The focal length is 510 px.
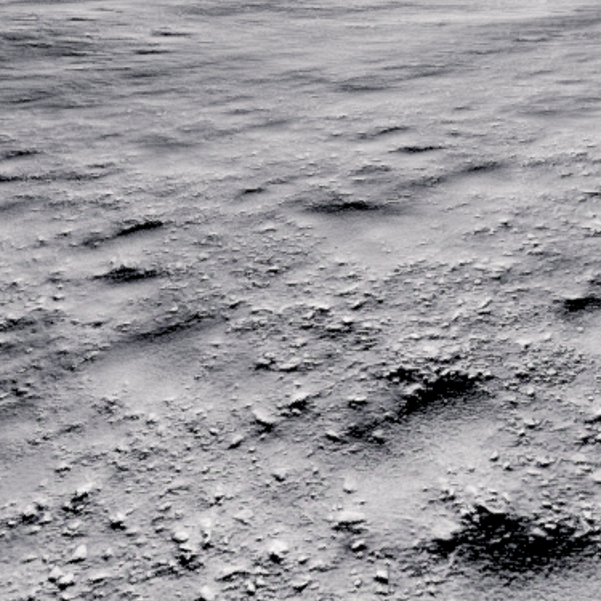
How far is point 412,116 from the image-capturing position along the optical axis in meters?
8.39

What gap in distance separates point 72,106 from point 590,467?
1174cm

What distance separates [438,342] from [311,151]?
188 inches

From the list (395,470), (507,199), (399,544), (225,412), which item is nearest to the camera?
(399,544)

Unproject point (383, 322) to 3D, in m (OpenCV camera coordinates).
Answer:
(0.63, 0.18, 3.76)

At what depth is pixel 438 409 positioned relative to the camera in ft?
9.54

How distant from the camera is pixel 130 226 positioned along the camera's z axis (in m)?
6.05

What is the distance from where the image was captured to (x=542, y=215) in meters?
4.79

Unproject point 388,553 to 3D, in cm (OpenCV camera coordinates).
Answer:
(41, 117, 222)

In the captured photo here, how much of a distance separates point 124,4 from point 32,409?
28.0 m

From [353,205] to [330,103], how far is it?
4.86m

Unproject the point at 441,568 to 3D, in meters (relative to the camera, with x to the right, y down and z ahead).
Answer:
(0.63, 1.19, 2.11)

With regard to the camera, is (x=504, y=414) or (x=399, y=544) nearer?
(x=399, y=544)

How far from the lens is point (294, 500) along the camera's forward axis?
2.58 meters

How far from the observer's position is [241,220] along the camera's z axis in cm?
581

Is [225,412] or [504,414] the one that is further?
[225,412]

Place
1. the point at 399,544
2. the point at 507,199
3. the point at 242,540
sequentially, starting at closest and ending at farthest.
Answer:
the point at 399,544 → the point at 242,540 → the point at 507,199

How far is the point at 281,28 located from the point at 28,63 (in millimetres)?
8114

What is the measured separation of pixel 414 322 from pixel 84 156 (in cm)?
675

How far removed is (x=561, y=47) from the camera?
11763 mm

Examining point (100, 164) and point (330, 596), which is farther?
point (100, 164)

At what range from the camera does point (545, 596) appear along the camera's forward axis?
74.9 inches

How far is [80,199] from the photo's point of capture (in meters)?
6.96
